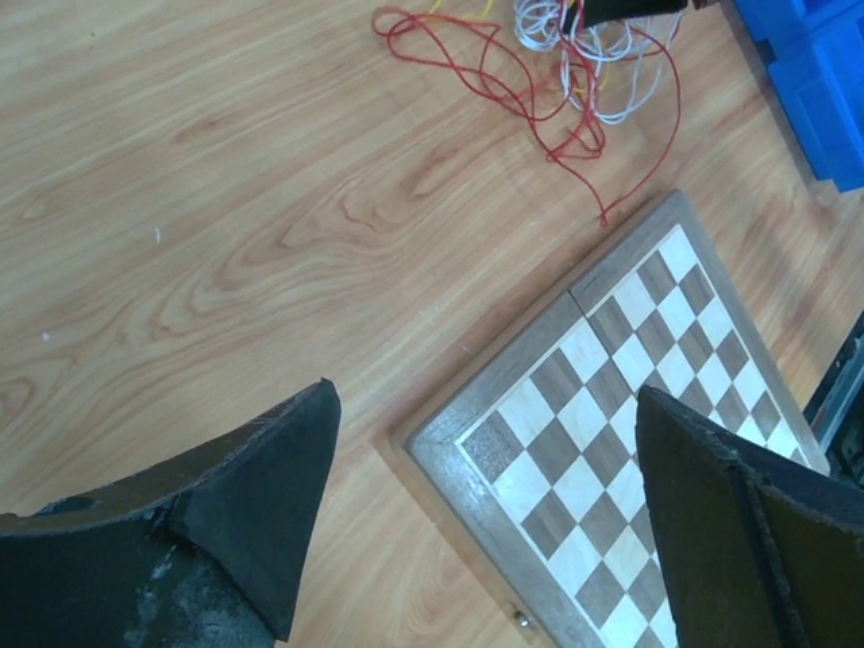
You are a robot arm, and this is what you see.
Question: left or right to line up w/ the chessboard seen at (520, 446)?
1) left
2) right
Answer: 2

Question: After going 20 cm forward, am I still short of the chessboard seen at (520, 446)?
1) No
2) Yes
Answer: 1

